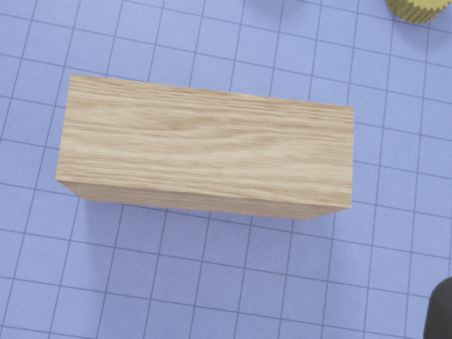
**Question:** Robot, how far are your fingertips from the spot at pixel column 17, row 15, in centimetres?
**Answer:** About 29.2 cm.

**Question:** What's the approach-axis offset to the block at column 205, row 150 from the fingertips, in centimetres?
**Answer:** Close to 14.1 cm.

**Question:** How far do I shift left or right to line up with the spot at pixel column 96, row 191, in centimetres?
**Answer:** Just about 6.4 cm to the left.

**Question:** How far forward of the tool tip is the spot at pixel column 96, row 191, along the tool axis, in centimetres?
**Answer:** 15.0 cm more.

